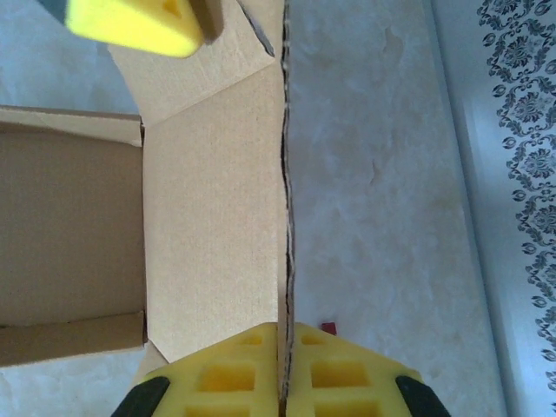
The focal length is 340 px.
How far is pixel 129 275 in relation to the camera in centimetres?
26.6

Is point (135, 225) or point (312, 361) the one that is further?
point (135, 225)

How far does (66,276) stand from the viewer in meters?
0.249

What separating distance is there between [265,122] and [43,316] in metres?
0.227

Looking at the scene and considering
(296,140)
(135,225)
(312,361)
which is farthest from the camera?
(296,140)

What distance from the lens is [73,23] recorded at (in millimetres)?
101

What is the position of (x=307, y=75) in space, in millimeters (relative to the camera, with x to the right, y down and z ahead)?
(30, -140, 349)

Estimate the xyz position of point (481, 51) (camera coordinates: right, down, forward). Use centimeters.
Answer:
(23.5, -18.6, 39.1)

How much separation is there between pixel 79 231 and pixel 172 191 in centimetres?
10.8

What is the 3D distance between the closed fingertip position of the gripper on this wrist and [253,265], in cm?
5.0

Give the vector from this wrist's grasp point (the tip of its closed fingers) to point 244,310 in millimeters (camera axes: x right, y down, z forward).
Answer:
(-15, 7, 52)

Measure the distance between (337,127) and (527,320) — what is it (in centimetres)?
31.1

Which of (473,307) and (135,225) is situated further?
(473,307)

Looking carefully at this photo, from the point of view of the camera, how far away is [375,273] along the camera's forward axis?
13.99 inches

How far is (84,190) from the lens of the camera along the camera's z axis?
0.255 m

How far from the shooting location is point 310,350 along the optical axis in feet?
0.243

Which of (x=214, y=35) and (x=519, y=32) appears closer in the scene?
(x=214, y=35)

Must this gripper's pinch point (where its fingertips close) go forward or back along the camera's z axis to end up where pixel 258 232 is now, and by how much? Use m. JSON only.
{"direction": "forward", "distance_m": 0.044}

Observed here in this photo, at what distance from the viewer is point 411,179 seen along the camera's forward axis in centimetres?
38.2

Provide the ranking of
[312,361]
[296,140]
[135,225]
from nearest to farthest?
1. [312,361]
2. [135,225]
3. [296,140]

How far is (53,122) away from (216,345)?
9.01 inches

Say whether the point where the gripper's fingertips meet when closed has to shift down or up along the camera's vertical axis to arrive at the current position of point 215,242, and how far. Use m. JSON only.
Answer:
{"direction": "up", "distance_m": 0.021}

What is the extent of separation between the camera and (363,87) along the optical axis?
371 mm

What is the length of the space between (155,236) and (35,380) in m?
0.150

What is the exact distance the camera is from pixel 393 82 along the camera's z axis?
0.386 m

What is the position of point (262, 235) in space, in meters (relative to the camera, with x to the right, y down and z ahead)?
(-0.006, 0.009, 0.135)

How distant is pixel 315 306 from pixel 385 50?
29.2cm
